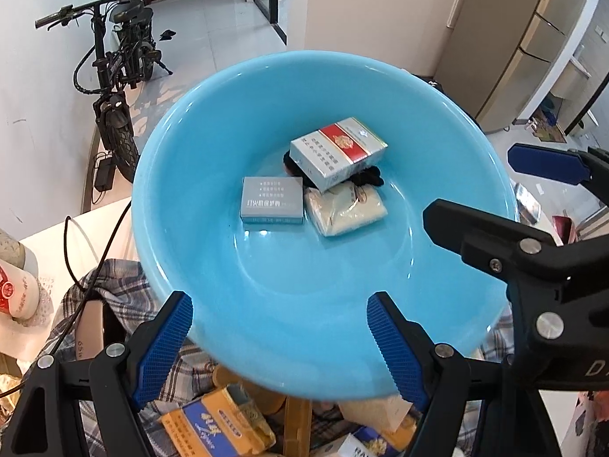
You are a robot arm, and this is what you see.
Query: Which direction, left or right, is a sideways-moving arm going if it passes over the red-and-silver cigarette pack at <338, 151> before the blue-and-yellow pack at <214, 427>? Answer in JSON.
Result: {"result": "left"}
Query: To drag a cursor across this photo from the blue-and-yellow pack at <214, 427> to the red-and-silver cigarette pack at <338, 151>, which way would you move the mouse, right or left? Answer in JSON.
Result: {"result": "right"}
